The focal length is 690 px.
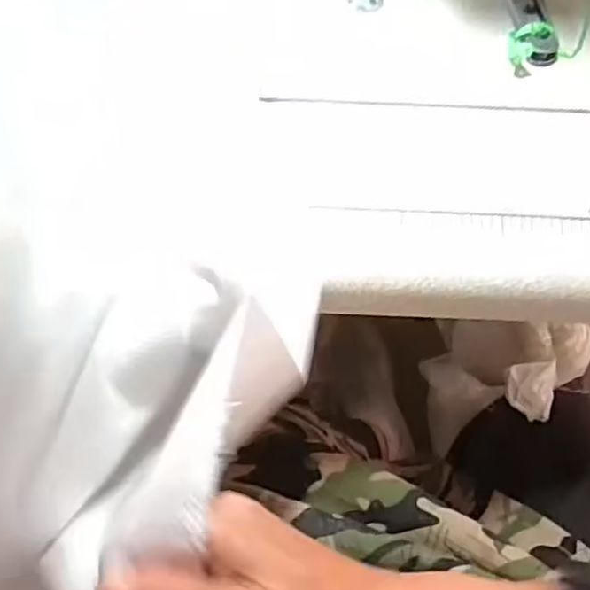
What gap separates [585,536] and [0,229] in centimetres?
39.5

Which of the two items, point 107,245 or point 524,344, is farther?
point 524,344

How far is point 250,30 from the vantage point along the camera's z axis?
0.392 metres

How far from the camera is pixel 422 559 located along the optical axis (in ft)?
1.308

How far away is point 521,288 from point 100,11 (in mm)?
267

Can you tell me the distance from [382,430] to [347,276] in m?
0.508

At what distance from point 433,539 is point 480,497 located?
116 mm

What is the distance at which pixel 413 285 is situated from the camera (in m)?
0.342

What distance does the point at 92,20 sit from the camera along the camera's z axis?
0.398 meters

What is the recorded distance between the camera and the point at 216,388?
262 millimetres

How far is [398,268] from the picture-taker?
0.342 meters

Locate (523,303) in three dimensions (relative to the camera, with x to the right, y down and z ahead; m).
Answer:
(0.115, 0.004, 0.337)

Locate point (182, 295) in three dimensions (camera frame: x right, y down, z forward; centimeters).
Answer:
(-5.2, 0.1, 33.3)

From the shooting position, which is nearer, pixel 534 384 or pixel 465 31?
pixel 465 31

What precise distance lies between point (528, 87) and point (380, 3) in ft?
0.323

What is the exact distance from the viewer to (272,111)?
37.1cm

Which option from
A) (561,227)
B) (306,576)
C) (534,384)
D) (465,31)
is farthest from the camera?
(534,384)

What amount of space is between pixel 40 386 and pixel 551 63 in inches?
12.23

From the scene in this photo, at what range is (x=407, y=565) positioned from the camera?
0.400 metres

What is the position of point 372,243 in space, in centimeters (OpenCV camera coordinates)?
(3.9, -2.5, 34.2)

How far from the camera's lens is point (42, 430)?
13.05 inches

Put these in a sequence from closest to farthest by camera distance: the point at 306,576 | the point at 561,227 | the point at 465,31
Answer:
the point at 306,576
the point at 561,227
the point at 465,31

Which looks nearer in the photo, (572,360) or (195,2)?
(195,2)
